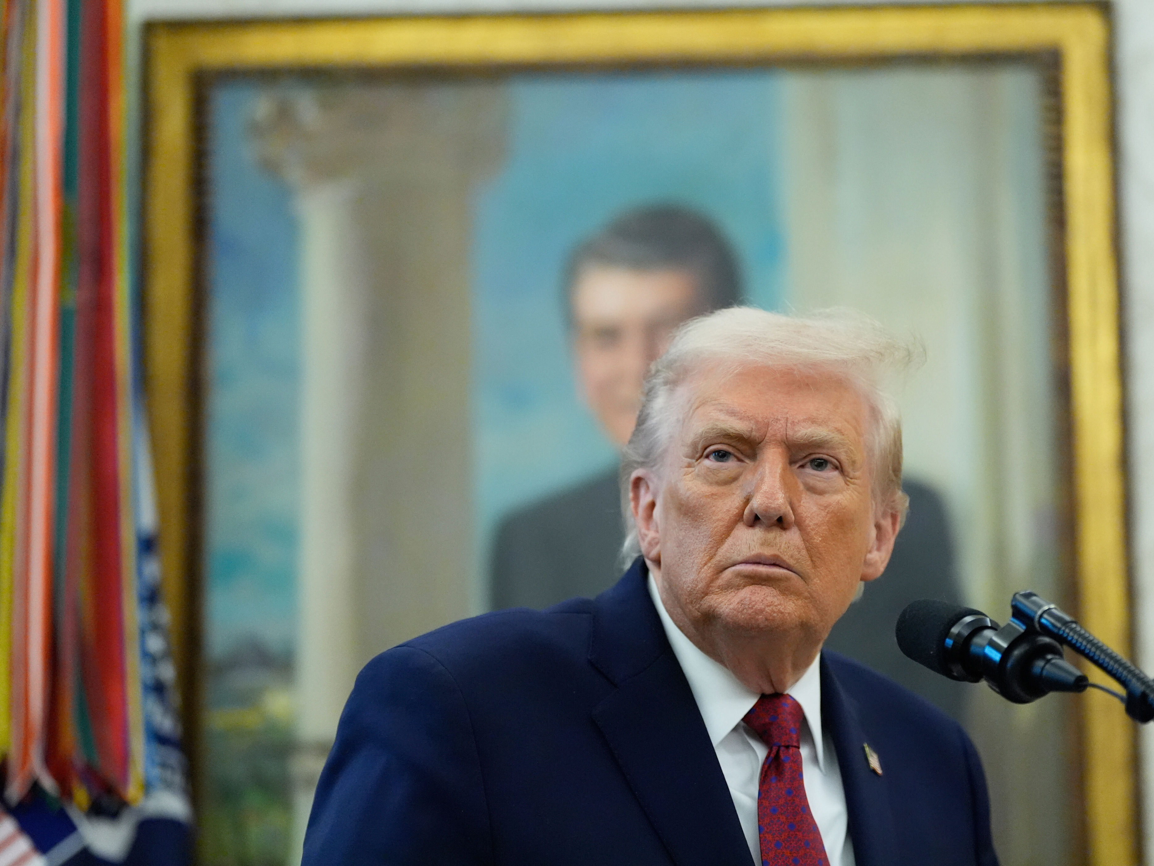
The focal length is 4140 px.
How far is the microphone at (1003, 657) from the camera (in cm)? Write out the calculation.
Edges: (898, 619), (1085, 689)
Physical size across the line of sight ~ 12.6 cm
Apparent size = sqrt((1085 - 898)**2 + (689 - 619)**2) = 200 px
Distance = focal length * physical size / apparent size = 4140 * 12.6 / 200 = 260.8 cm
